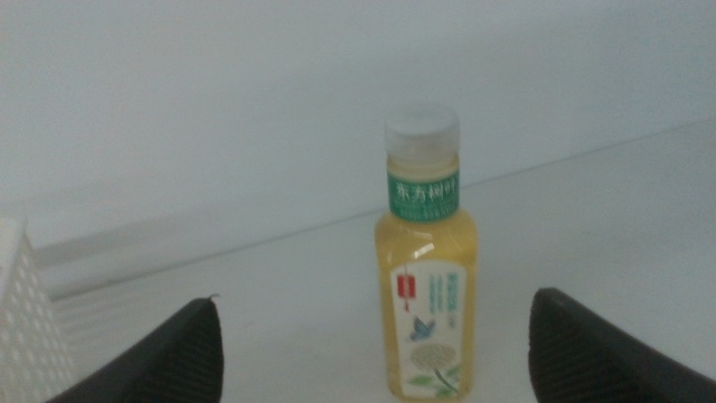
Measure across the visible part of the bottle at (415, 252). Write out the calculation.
True size ≈ 5.8 cm
Endpoints: (376, 252), (477, 252)
Size in the image = 477 - 376 = 101 px
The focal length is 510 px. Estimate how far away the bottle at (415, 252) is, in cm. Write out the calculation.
Distance from the camera = focal length · true size / size in the image = 510 · 5.8 / 101 = 29.3 cm
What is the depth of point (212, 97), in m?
0.45
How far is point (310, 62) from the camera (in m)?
0.47
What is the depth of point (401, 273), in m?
0.29
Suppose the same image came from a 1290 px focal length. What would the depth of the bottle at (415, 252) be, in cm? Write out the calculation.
Distance from the camera = focal length · true size / size in the image = 1290 · 5.8 / 101 = 74.1 cm
